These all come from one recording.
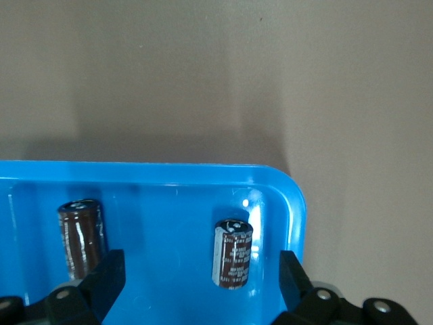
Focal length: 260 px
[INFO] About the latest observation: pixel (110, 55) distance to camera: 8 in.
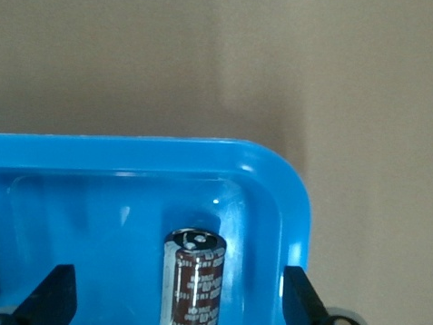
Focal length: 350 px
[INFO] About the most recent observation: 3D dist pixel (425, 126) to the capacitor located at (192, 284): 5 in.
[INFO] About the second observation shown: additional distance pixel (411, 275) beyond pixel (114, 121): 1 in.
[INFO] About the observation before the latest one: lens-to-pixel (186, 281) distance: 9 in.
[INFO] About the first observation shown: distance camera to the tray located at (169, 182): 7 in.
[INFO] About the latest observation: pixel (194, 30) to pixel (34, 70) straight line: 3 in.
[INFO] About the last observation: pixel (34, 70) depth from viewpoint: 7 in.
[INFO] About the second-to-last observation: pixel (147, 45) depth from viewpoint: 8 in.
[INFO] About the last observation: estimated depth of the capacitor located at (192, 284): 6 in.
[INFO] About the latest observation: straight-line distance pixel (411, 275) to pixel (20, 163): 8 in.
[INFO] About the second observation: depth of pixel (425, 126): 7 in.
